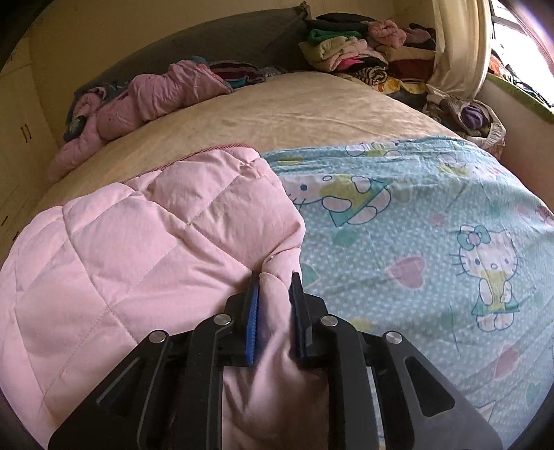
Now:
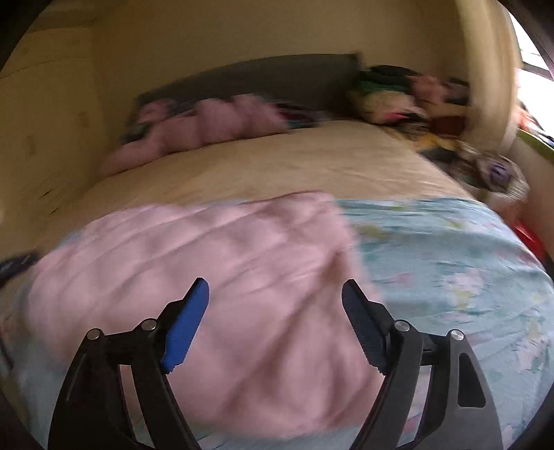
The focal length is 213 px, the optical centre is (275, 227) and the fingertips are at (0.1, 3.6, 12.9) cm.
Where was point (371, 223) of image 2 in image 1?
[340, 178]
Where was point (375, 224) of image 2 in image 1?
[347, 177]
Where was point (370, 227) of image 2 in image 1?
[341, 184]
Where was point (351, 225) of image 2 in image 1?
[310, 184]
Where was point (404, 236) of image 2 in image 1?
[397, 194]
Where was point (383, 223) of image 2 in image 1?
[358, 175]
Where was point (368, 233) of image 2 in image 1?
[341, 193]
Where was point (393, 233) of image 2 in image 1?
[379, 190]
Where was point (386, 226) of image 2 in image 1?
[365, 180]
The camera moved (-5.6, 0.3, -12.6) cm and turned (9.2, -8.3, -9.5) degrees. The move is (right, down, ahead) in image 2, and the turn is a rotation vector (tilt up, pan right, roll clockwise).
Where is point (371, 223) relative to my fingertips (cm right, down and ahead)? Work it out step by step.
Match in image 1: (340, 178)
Lens distortion: small
With the camera's turn undone = (340, 178) rotated by (-9.2, 8.3, 9.5) degrees = (379, 225)
Shift in x = 379 - 371 = 8 px, too small to triangulate
Depth by eye: about 32.9 cm
Right of the camera: about 15.8 cm
Down from the camera: about -0.6 cm
Offset = (right, down, depth) - fingertips = (15.8, -0.6, 32.9) - (0.1, 3.6, 12.9) = (15.7, -4.2, 20.0) cm
Between the fingers? no
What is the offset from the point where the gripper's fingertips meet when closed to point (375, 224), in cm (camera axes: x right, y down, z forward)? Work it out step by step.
Match in image 1: (347, 177)
Lens distortion: too large to triangulate
Depth by eye: about 32.5 cm
Right of the camera: about 16.5 cm
Down from the camera: about -0.5 cm
Offset = (right, down, depth) - fingertips = (16.5, -0.5, 32.5) - (0.1, 3.6, 12.9) = (16.4, -4.1, 19.6) cm
Between the fingers? no
